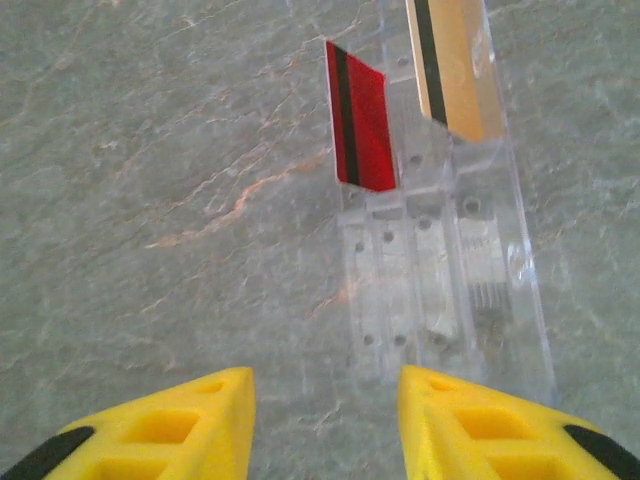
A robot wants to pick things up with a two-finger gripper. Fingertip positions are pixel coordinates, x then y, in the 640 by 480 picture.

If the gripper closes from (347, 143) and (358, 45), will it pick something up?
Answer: No

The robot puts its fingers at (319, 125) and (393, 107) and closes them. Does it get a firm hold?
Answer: Yes

